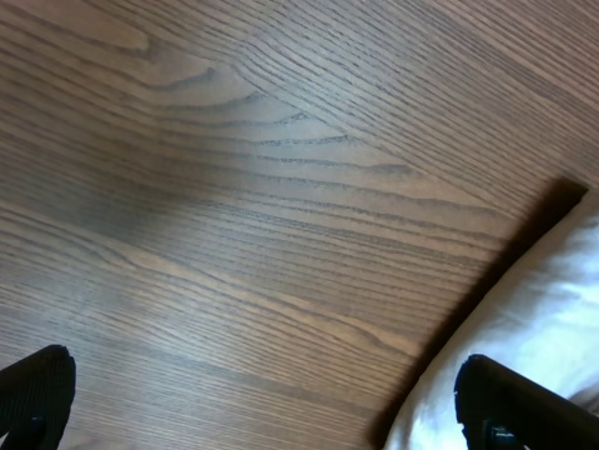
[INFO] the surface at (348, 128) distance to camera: 266 millimetres
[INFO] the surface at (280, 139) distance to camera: 257 millimetres
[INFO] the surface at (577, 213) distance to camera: 303 millimetres
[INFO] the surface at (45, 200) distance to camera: 235 millimetres
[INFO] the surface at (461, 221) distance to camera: 310 millimetres
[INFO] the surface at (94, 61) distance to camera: 218 millimetres
